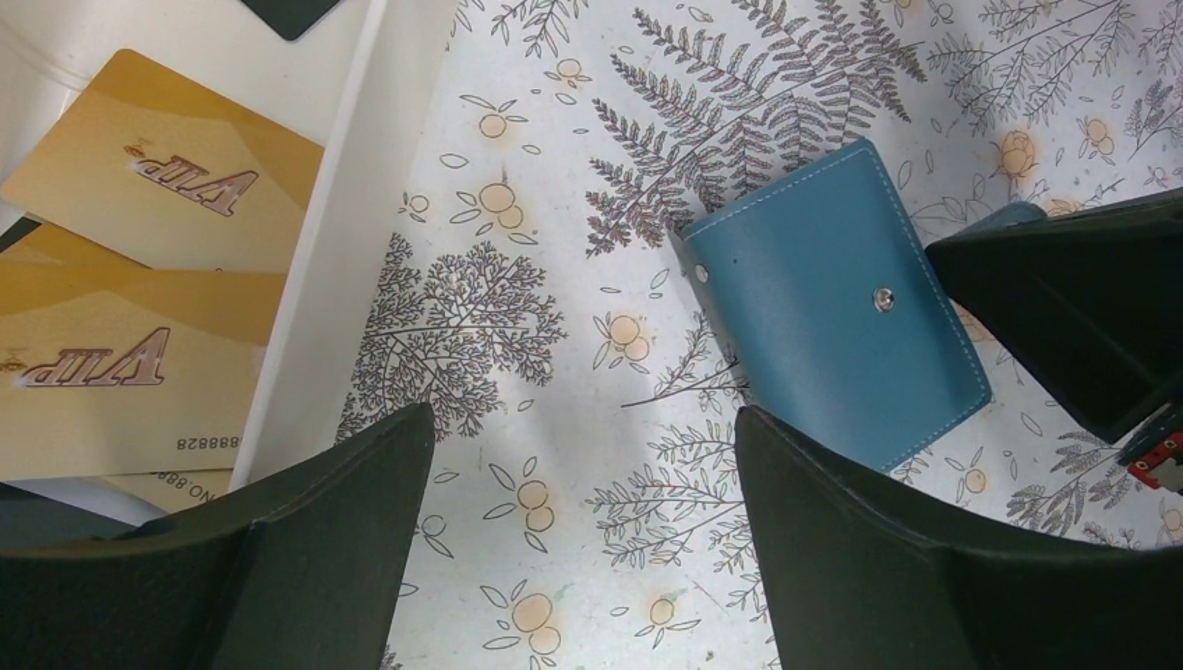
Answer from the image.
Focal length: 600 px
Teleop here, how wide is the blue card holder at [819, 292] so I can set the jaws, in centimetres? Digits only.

7.4

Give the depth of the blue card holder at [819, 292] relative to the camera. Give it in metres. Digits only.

0.194

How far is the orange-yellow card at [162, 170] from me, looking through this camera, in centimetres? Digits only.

16.6

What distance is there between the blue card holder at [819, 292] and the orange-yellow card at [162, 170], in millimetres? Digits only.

198

